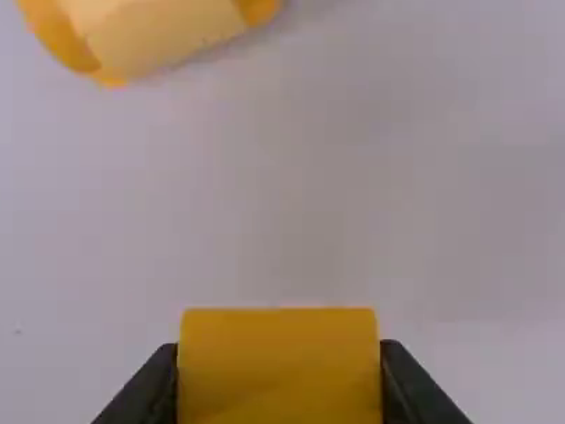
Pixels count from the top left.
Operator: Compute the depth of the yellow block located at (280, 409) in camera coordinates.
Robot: 3.3 inches
